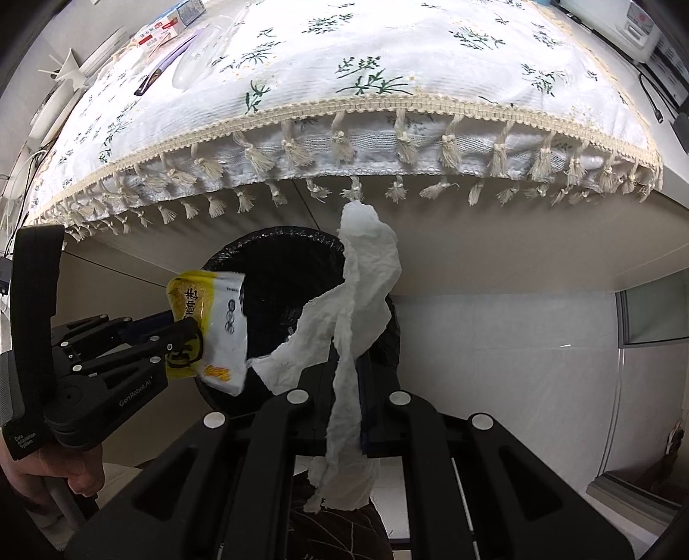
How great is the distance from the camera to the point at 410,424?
6.4cm

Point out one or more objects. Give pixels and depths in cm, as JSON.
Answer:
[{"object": "fringed tablecloth", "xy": [345, 78], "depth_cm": 10.4}]

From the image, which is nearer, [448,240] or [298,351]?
[298,351]

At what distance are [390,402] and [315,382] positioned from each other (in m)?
0.027

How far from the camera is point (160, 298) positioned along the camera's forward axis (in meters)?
0.520

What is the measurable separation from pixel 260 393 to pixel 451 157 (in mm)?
299

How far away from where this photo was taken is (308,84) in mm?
106

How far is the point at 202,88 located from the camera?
0.379 feet

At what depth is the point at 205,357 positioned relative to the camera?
0.185 metres

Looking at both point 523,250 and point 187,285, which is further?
point 523,250

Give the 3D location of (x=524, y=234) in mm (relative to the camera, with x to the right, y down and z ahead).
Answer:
(230, -62, 296)

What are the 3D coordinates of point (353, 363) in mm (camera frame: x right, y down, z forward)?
(1, 30, 94)

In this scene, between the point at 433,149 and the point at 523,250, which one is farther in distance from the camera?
the point at 523,250

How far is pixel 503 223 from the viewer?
0.275 meters

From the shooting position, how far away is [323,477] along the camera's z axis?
0.080 meters

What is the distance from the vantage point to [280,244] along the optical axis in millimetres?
338

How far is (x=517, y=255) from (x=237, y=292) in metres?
0.412

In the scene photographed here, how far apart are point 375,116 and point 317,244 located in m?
0.213
